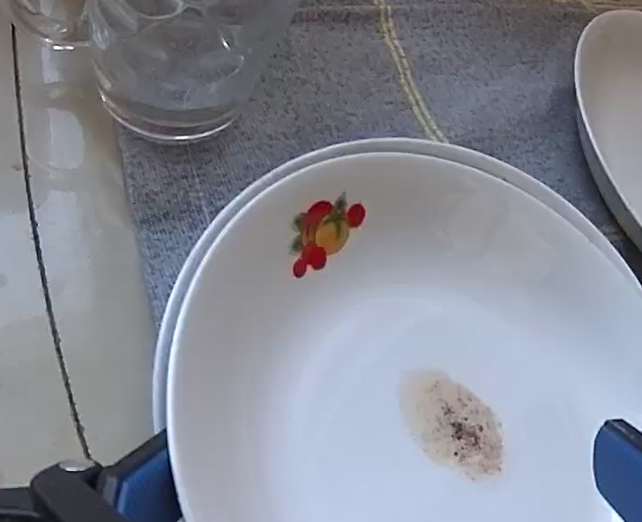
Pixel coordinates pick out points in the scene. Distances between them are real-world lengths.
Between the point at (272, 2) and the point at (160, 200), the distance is 3.0 inches.
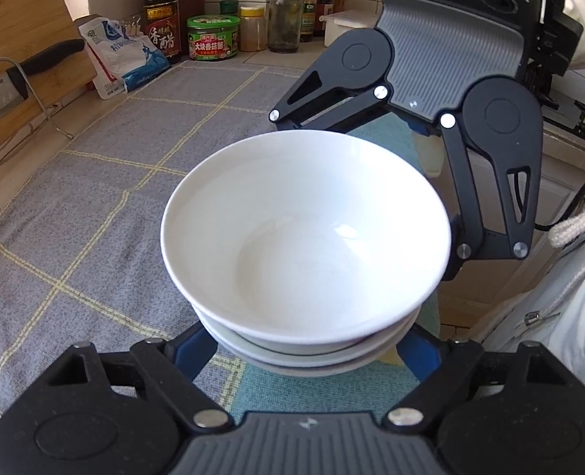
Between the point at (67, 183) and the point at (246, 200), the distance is 9.7 inches.
